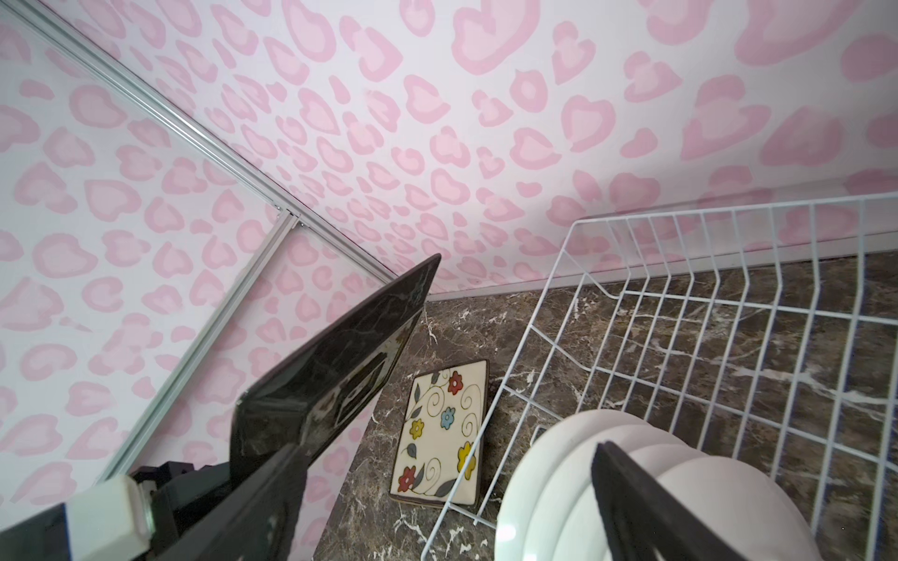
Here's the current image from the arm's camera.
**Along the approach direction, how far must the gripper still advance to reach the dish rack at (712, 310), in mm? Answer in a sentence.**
Depth-wise, along the approach, the dish rack at (712, 310) lies in front of the fingers by 265 mm.

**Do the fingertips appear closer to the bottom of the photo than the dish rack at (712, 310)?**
Yes.

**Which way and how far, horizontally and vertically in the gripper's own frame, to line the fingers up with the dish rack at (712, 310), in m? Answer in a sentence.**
Move the gripper 0.320 m to the right and 0.110 m down.

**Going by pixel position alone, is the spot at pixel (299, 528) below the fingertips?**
Yes.

